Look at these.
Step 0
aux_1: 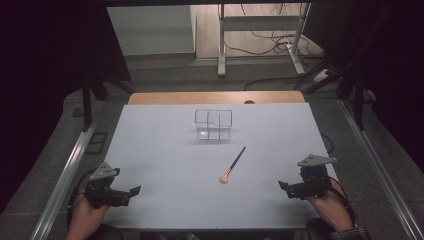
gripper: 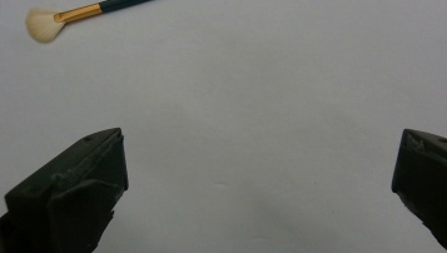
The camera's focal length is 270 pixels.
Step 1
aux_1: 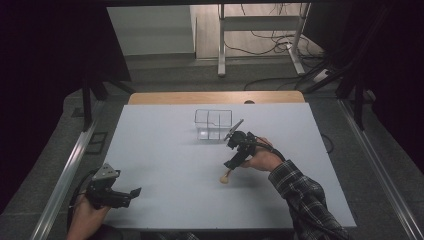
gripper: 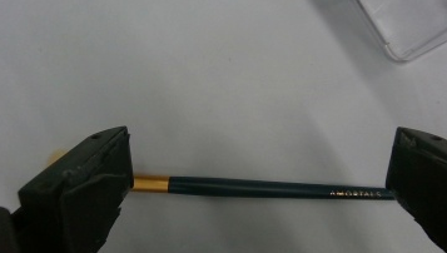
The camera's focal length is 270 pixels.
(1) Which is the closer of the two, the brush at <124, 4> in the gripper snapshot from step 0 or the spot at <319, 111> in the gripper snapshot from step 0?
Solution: Looks like the spot at <319, 111> in the gripper snapshot from step 0.
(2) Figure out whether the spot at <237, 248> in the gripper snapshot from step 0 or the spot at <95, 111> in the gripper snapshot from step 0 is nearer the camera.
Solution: Going with the spot at <237, 248> in the gripper snapshot from step 0.
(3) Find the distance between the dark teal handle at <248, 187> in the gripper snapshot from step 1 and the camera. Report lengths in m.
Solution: It's roughly 0.121 m from the lens.
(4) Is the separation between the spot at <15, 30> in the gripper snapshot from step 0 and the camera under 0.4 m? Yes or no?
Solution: yes
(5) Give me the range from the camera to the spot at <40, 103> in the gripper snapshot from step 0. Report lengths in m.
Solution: About 0.187 m.
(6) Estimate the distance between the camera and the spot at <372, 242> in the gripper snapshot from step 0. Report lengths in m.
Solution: It's 0.147 m away.
